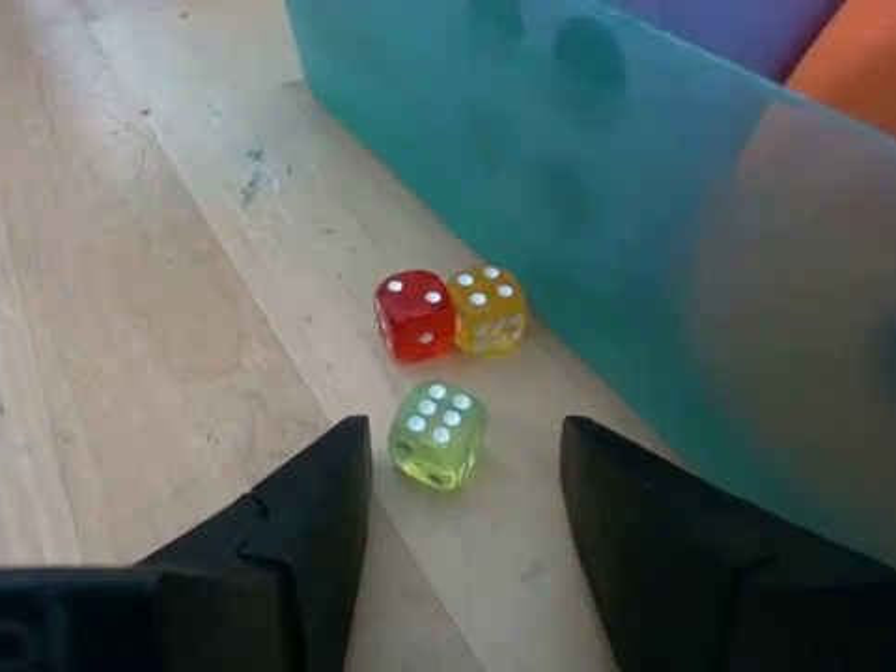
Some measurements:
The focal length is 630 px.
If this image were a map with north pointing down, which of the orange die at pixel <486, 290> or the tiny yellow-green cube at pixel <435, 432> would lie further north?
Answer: the tiny yellow-green cube
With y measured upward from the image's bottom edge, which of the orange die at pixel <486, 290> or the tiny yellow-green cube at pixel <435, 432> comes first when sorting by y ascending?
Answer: the tiny yellow-green cube
